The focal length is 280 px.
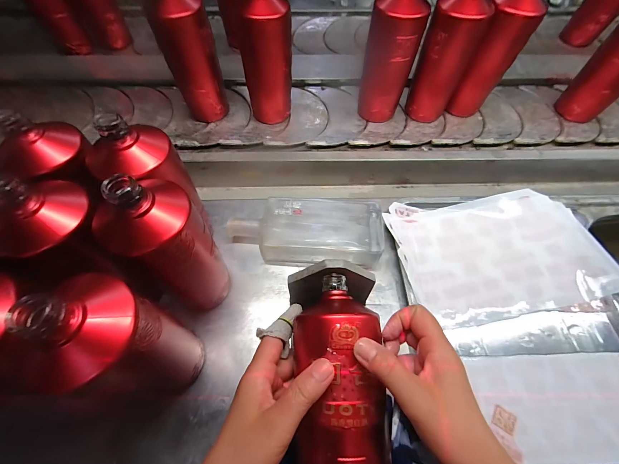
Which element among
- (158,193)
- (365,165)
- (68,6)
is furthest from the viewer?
(68,6)

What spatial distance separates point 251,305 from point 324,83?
0.488 metres

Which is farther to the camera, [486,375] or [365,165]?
[365,165]

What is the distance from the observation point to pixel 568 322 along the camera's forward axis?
38.0cm

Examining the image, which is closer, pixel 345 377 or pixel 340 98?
pixel 345 377

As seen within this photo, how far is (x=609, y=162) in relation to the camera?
49.4 cm

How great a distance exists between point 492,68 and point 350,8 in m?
0.481

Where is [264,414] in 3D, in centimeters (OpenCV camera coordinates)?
(-3.3, 13.4, 20.5)

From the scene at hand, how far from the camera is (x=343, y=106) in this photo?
0.584m

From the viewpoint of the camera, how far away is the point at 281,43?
43.3cm

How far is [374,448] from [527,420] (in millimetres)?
225

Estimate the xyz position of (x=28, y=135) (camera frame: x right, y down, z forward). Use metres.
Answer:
(-0.280, -0.096, 0.278)

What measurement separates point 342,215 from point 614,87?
0.537 metres

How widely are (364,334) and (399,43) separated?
0.419 meters

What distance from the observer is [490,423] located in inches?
12.59

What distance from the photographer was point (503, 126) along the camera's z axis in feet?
1.787

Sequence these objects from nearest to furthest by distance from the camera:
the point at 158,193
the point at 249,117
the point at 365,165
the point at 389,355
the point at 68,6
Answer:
the point at 389,355
the point at 158,193
the point at 365,165
the point at 249,117
the point at 68,6

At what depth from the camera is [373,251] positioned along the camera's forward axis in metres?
0.394

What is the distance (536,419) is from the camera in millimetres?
319

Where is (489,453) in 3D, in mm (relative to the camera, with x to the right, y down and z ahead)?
(120, 148, 186)

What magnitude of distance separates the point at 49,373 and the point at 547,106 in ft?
2.777

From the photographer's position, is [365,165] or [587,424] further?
[365,165]

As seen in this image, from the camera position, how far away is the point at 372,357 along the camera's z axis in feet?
0.697
